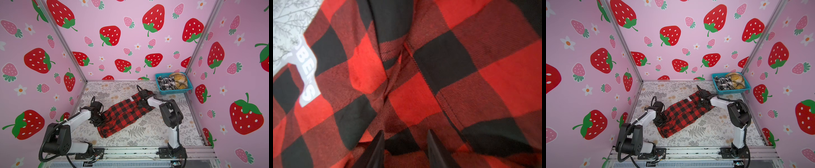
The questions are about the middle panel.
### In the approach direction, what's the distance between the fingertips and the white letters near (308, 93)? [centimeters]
Around 3.4 centimeters

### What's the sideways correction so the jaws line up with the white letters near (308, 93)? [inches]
4.5 inches left

